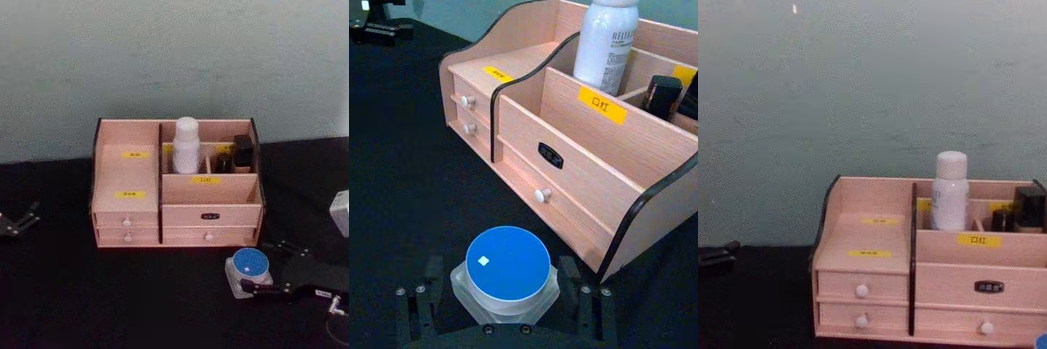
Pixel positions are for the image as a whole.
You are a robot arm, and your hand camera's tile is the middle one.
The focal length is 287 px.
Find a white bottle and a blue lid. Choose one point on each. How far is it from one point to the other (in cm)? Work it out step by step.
White bottle: pixel (608, 44), depth ≈ 23.4 cm
Blue lid: pixel (508, 265), depth ≈ 17.2 cm
Difference in the image plane ≈ 18.5 cm
Depth difference = 23.4 - 17.2 = 6.2 cm
Total distance = √(difference in the image plane² + depth difference²) = √(18.5² + 6.2²) = 19.5 cm
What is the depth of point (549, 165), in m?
0.243
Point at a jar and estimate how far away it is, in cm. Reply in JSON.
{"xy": [503, 294], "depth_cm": 15.9}
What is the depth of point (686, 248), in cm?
24.4
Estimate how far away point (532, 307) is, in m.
0.168
